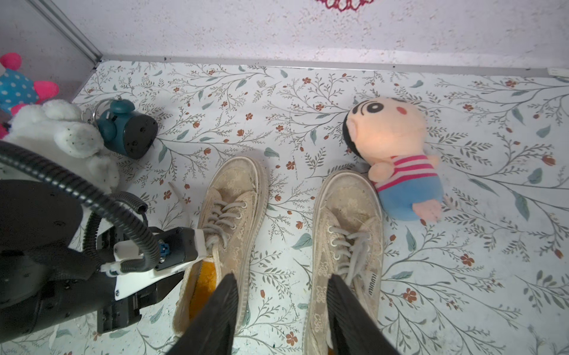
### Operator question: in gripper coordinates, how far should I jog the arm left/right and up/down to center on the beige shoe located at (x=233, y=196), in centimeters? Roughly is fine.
Left by 7 cm, down by 7 cm.

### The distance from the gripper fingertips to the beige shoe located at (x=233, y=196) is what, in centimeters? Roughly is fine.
Around 21 cm.

